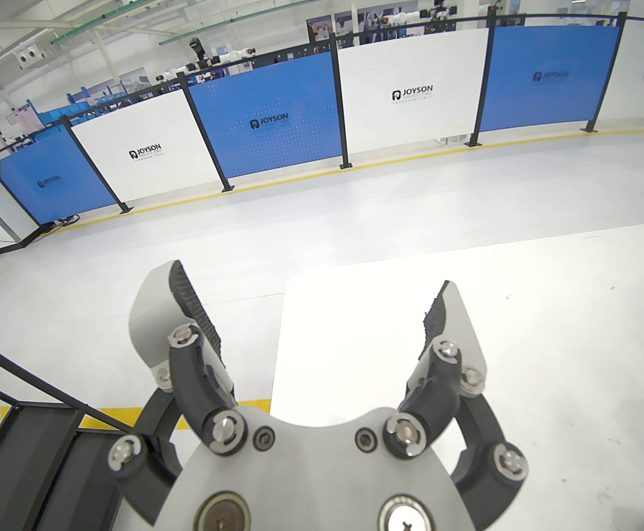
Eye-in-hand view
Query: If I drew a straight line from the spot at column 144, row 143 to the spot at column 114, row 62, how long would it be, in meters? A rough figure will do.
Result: 2.95 m.
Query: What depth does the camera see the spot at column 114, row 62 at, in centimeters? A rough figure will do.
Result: 371 cm.
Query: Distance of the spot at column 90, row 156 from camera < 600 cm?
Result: Yep.
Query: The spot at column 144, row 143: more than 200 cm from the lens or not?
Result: Yep.
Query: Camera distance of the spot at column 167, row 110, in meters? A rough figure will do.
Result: 2.31 m.
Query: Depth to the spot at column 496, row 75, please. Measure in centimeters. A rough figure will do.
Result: 215 cm.
